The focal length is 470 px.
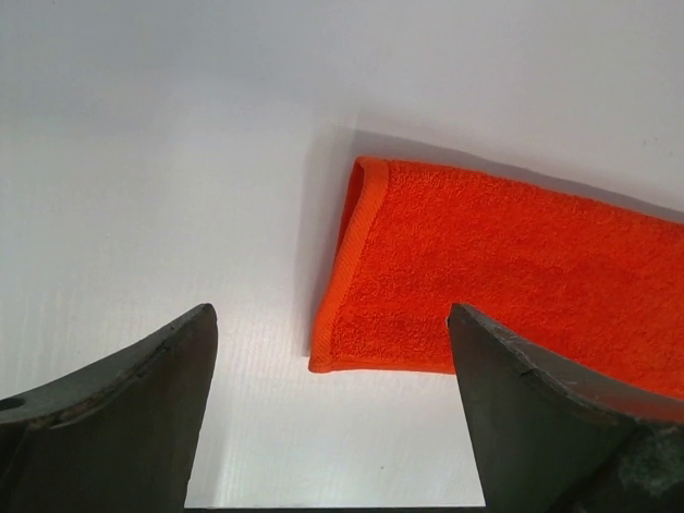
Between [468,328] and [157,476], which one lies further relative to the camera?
[468,328]

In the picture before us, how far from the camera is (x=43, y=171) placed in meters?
0.209

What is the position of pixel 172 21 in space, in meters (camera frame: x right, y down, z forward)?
(-0.075, -0.104, 0.205)

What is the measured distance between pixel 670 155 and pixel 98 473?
335 millimetres

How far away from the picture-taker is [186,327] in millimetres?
121

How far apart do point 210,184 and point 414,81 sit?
115 mm

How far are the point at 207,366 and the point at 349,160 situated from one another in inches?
5.47

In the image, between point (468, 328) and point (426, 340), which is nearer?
point (468, 328)

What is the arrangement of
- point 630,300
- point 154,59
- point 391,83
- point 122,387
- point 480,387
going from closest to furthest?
1. point 122,387
2. point 480,387
3. point 154,59
4. point 391,83
5. point 630,300

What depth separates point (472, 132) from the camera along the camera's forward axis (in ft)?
0.828

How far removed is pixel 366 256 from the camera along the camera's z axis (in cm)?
24.2

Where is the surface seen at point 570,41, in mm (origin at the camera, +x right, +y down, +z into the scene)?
(123, -116, 251)

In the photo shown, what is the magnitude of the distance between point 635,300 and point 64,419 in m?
0.323

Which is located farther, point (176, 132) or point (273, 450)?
point (273, 450)

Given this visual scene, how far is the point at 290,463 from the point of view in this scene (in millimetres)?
283

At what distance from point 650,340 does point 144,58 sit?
341mm

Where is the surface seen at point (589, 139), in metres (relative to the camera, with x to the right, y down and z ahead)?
(0.143, -0.067, 0.270)

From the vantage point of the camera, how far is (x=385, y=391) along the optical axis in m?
0.285

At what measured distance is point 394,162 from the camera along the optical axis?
0.229 meters

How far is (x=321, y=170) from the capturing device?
239 mm

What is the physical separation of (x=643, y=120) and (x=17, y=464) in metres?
0.326

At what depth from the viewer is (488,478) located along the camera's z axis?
0.115 meters

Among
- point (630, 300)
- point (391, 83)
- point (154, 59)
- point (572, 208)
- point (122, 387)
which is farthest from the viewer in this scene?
point (630, 300)
